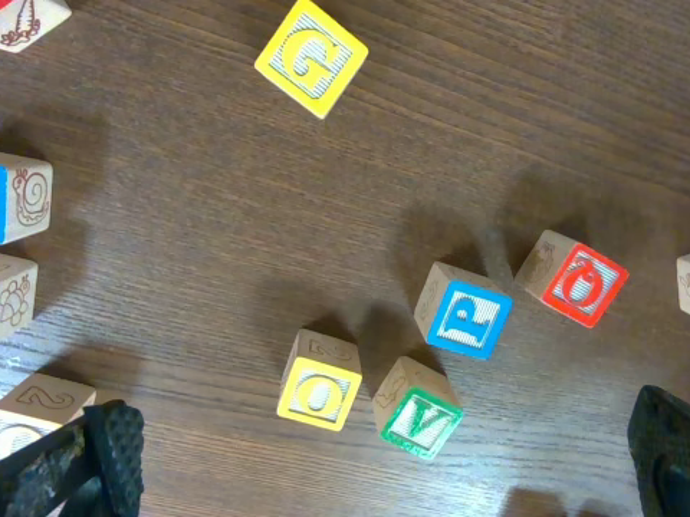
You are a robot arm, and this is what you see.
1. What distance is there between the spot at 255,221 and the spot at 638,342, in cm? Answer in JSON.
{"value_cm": 21}
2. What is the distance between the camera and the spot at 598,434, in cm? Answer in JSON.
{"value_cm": 25}
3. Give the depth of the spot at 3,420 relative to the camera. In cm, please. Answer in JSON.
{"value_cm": 20}
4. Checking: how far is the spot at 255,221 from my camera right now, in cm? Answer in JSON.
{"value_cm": 21}
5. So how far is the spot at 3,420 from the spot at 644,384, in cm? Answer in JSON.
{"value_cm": 31}
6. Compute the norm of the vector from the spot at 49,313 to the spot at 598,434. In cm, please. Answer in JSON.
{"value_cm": 29}
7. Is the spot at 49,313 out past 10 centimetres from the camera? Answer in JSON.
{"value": true}
